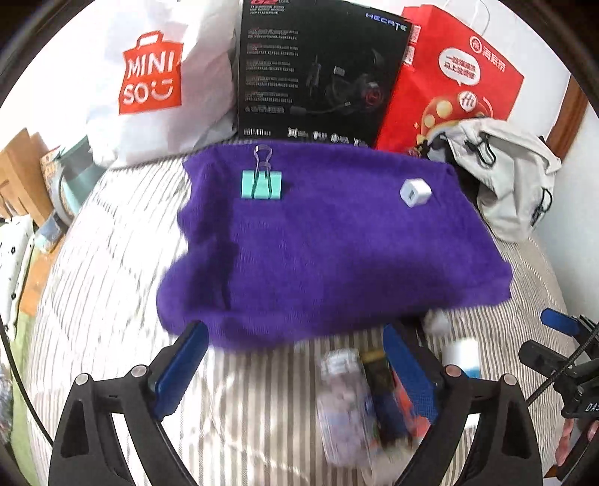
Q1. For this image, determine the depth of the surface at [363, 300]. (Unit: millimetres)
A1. 186 mm.

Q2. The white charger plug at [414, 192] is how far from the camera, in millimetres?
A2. 247 mm.

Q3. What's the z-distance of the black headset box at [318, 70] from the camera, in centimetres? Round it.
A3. 22 cm.

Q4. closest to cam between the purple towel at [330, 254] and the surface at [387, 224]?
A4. The purple towel at [330, 254].

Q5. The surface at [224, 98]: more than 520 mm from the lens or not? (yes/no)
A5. No.

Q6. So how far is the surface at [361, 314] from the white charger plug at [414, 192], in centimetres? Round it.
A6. 19 cm.

